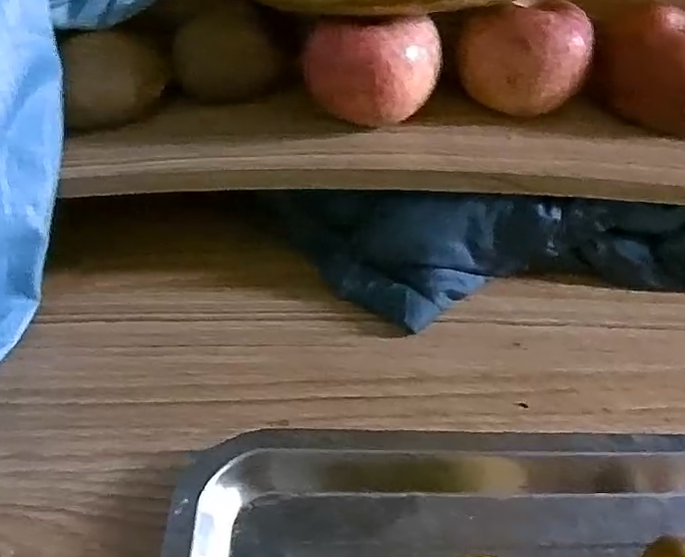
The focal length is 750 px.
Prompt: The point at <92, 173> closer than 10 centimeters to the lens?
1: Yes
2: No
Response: 2: No

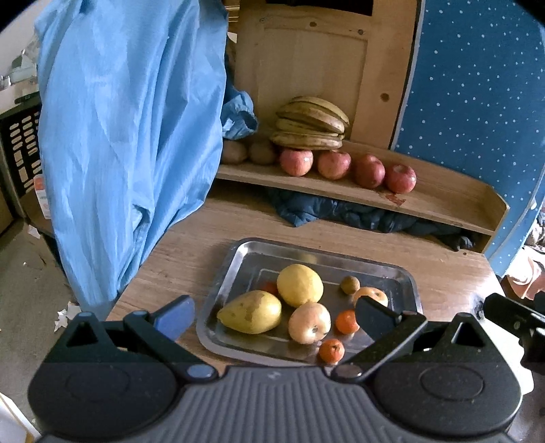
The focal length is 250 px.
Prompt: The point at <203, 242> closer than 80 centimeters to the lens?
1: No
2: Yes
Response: 2: Yes

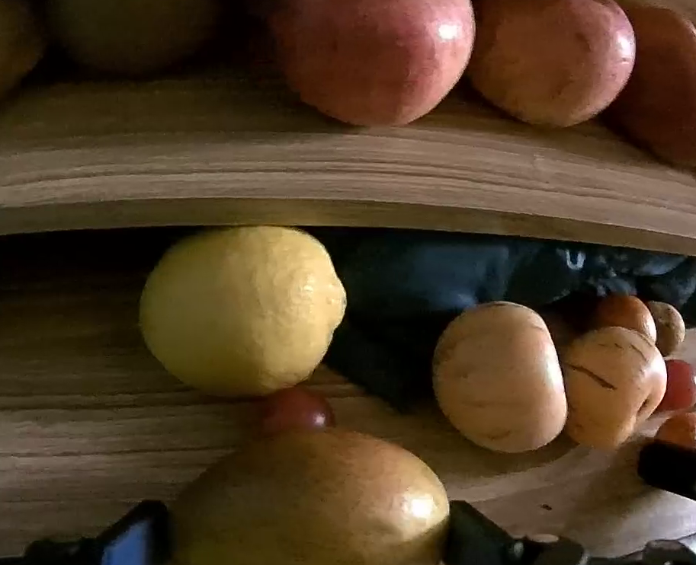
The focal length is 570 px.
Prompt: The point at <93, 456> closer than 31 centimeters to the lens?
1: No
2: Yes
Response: 2: Yes

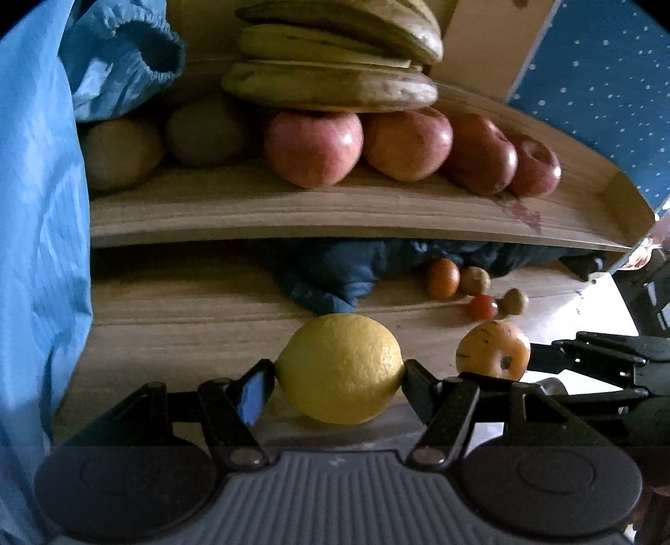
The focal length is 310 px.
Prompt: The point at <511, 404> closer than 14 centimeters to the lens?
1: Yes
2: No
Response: 1: Yes

